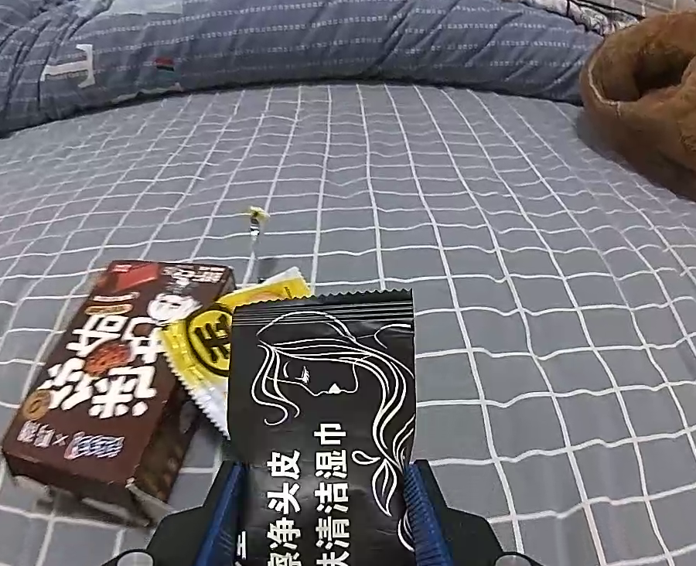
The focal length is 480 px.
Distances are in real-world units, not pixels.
How much is the distance from pixel 22,476 to pixel 516,347? 298 mm
How far into the scene is pixel 516,347, counting from the camera? 290 mm
What is the distance between the camera and pixel 22,476? 185 mm
distance camera pixel 517,394 262 mm
If you measured straight from pixel 520,255 to pixel 517,394 with a ruler, what would you get? 146 mm
Determine whether pixel 148,204 or pixel 598,113 is closer to the camera. pixel 148,204
How much distance separates the camera from pixel 520,255? 371 mm
